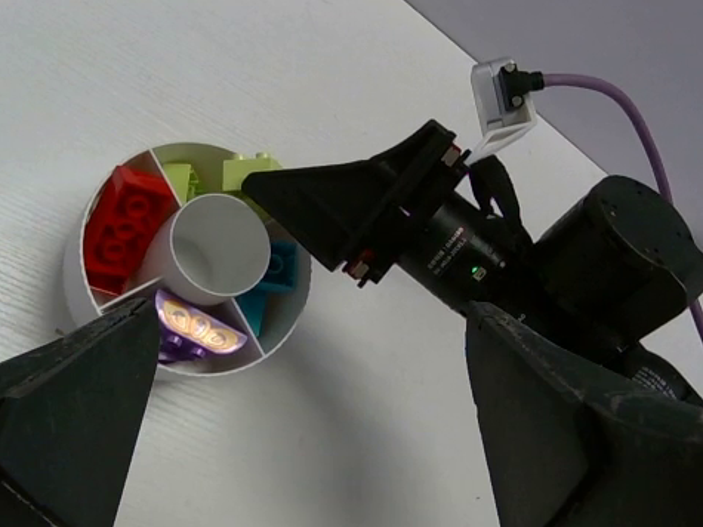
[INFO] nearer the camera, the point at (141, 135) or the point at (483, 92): The point at (483, 92).
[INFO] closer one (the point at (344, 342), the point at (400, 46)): The point at (344, 342).
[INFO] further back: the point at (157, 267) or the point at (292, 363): The point at (292, 363).
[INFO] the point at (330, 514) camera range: 46.9 cm.
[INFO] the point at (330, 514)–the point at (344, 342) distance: 13.9 cm.
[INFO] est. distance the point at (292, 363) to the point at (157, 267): 17.9 cm.
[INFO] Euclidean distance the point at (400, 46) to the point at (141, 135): 32.5 cm.
